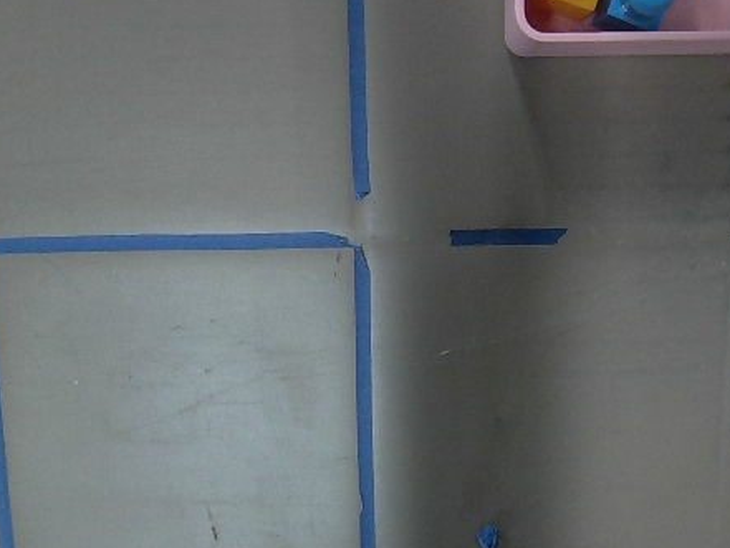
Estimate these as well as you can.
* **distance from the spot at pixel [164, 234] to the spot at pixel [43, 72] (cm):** 12.0
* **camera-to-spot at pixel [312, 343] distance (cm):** 49.9
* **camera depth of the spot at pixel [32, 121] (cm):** 48.8
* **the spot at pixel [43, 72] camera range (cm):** 48.4
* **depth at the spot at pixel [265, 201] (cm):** 48.8
